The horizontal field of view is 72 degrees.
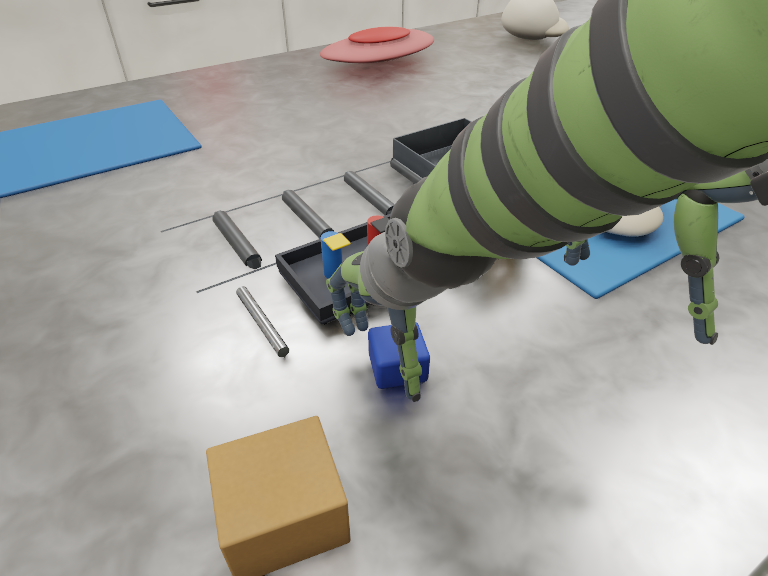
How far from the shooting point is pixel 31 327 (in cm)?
66.2

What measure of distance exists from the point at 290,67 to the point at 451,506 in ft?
4.07

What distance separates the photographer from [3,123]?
1122mm

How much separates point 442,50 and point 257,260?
1053 millimetres

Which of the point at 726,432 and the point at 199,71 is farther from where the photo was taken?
the point at 199,71

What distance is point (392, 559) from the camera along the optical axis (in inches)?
17.83

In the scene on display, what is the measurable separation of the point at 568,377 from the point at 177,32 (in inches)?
125.24

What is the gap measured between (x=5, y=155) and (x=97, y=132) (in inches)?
6.53

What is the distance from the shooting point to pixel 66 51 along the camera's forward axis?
2772mm

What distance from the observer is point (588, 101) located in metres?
0.18

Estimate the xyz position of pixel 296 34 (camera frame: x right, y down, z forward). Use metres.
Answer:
(-0.561, -1.624, 3.393)

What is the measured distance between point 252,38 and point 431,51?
216.8 cm

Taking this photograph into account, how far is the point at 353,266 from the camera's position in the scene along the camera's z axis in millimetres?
488

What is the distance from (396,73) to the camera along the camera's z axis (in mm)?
1367

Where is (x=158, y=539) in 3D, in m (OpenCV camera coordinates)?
(-0.198, 0.221, 0.465)

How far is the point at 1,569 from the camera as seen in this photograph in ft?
1.46

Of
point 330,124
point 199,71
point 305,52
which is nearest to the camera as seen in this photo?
point 330,124

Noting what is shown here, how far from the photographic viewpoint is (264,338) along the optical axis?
650 millimetres

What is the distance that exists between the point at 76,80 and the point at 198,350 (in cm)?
291.7

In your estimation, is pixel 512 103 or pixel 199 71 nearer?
pixel 512 103

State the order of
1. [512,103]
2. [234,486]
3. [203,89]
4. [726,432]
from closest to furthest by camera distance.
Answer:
[512,103] → [234,486] → [726,432] → [203,89]

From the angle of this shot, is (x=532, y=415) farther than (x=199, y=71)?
No

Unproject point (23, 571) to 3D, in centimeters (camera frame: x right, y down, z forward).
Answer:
(-30.2, 23.8, 44.4)
